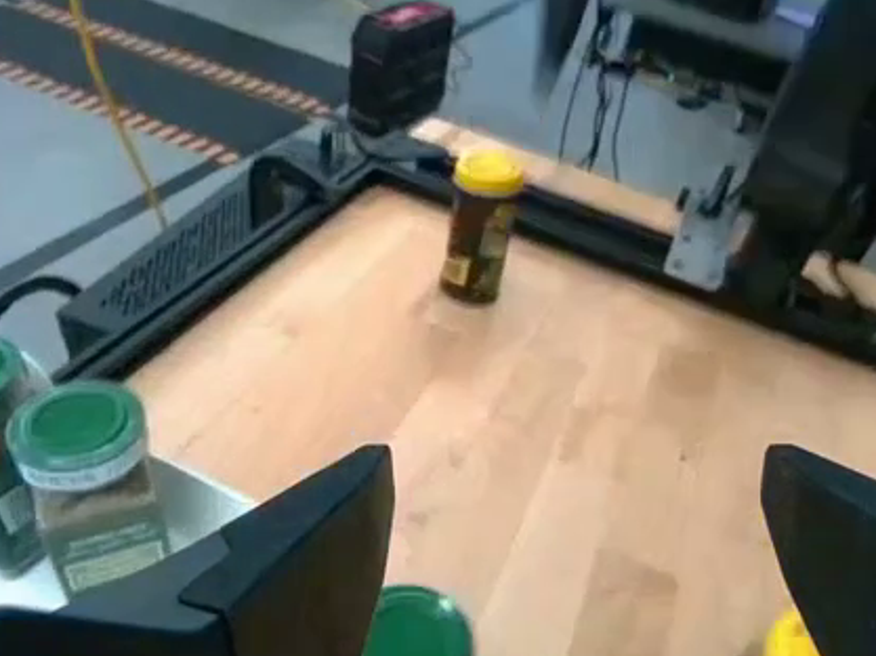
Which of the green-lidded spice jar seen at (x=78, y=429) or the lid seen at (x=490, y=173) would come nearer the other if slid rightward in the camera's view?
The green-lidded spice jar

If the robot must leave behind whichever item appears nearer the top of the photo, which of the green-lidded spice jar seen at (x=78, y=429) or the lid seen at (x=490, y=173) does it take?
The green-lidded spice jar

